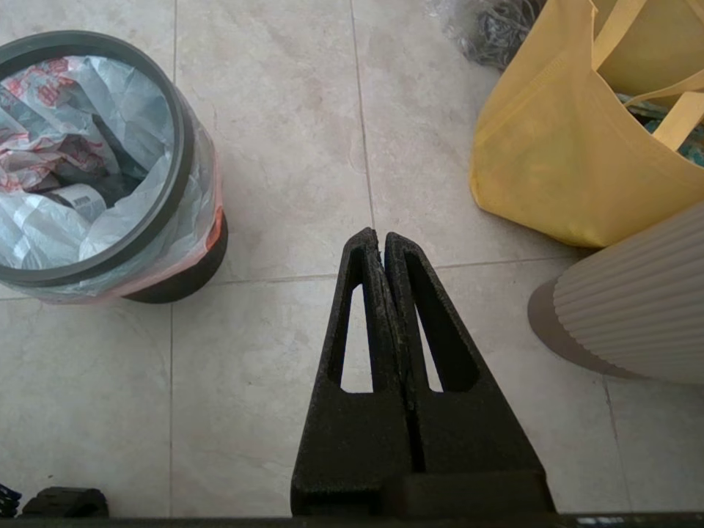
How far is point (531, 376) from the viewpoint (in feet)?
2.198

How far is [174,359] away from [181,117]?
359 millimetres

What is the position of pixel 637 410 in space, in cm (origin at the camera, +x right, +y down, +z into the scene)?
(39.7, 20.4, 66.1)

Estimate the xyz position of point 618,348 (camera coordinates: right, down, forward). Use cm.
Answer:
(29.2, 9.3, 52.2)

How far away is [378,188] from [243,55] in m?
0.318

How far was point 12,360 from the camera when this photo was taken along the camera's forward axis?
660mm

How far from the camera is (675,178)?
417 millimetres

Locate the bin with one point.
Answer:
(182,272)

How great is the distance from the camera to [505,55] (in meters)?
0.739

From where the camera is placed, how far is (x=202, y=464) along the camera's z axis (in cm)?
63.1

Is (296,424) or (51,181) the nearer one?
(51,181)

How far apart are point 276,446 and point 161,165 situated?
39.3 cm

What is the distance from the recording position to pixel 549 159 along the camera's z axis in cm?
58.4

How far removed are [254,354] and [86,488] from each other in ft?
0.911

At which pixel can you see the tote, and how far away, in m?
[556,162], 0.577 m

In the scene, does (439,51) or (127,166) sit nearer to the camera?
(127,166)

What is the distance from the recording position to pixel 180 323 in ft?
2.234

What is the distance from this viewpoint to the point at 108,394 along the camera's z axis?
650 millimetres

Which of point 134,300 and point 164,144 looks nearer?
point 164,144
